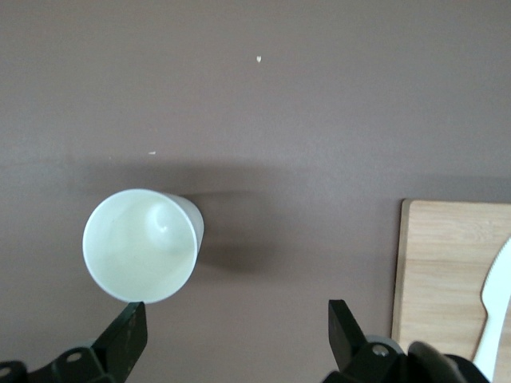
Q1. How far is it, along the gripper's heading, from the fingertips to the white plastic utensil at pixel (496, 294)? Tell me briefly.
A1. Close to 3.6 inches.

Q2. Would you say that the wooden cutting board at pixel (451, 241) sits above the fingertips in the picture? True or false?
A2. True.

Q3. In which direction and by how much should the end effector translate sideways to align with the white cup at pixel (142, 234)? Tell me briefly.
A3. Around 3.5 inches to the left.

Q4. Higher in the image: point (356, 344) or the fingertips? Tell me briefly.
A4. The fingertips are higher in the image.

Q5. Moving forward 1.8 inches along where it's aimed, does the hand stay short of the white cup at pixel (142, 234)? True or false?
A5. True.

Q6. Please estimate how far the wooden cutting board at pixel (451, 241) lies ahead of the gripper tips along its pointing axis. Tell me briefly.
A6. 3.9 inches ahead.

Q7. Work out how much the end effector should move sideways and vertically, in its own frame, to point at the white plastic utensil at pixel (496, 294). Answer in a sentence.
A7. It's 8.5 inches to the right and 1.5 inches down.

